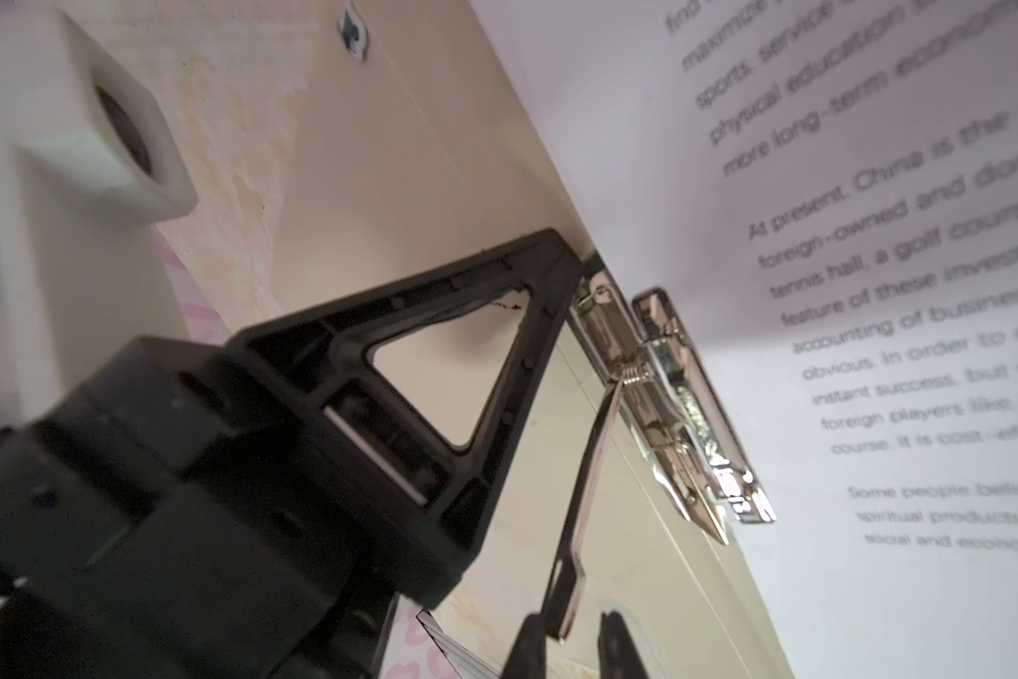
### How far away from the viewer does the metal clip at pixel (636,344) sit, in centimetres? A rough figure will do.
I'd estimate 13 centimetres.

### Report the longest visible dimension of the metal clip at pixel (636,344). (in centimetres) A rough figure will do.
9 centimetres or so.

